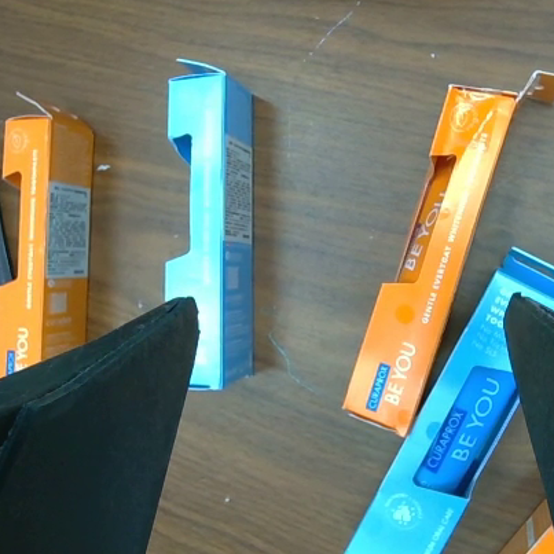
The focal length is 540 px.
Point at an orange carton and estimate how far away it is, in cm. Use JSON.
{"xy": [408, 318], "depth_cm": 24.2}
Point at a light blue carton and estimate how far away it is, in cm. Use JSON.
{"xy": [211, 107], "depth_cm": 27.2}
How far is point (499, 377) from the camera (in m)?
0.24
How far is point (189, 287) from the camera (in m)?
0.27
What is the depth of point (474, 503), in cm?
26.7
